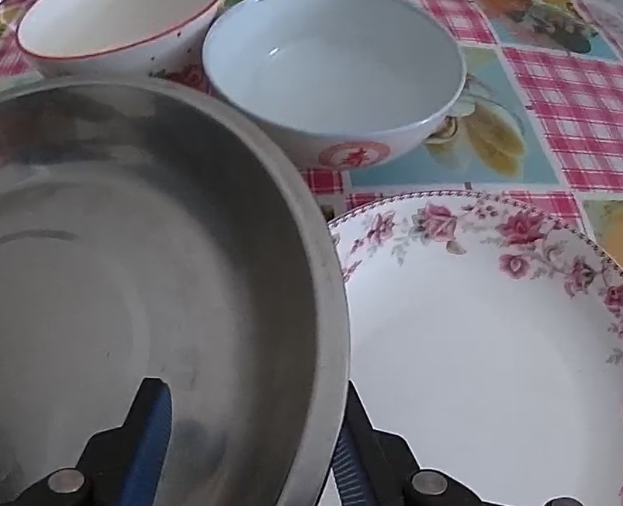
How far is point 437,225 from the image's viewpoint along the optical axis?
187 millimetres

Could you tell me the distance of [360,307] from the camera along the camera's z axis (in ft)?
0.593

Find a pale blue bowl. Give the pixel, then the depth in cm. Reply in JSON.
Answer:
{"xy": [335, 69], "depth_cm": 22.3}

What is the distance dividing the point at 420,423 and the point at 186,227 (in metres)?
0.110

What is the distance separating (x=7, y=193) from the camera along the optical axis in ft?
0.587

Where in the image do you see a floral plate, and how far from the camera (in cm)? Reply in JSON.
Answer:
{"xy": [506, 356], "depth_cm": 17.5}

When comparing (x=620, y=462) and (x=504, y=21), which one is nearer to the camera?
(x=620, y=462)

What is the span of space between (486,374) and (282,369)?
8.9cm

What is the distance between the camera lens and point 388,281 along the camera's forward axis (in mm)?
186

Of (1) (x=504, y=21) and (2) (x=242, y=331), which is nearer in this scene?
(2) (x=242, y=331)

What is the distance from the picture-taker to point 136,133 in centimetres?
17.5

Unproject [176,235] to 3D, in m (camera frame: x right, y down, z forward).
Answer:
(-0.048, -0.006, 0.166)

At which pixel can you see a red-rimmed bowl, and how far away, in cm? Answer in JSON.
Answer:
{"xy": [122, 19], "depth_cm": 25.0}

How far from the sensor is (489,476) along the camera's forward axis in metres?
0.152

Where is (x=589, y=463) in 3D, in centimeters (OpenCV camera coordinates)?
(11.2, 8.0, 15.1)

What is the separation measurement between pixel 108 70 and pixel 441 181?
0.164 metres

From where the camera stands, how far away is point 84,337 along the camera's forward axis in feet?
0.485

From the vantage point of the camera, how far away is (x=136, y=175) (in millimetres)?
178

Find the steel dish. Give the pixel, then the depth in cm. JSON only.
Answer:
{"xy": [17, 302], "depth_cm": 15.4}

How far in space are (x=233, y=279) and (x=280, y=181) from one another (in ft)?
0.121

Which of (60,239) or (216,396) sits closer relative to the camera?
(216,396)
